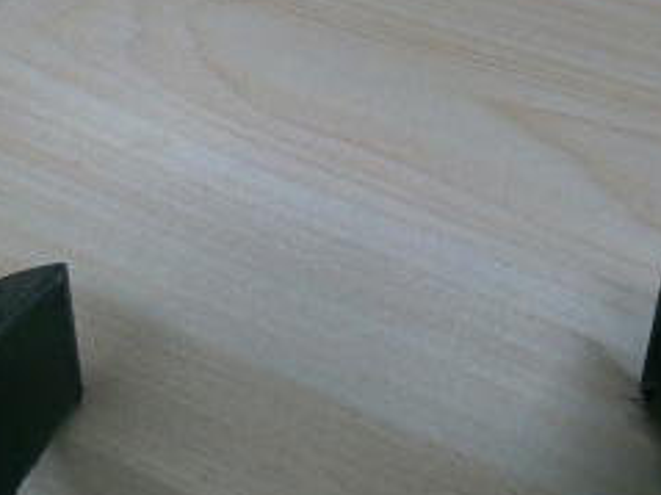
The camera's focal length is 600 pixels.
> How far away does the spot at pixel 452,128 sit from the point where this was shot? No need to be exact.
13 cm
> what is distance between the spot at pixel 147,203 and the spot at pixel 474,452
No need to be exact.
8 cm
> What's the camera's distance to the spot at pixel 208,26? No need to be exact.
14 cm
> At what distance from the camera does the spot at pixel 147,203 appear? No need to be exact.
12 cm
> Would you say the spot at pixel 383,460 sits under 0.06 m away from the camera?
no
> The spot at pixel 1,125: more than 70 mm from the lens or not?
yes
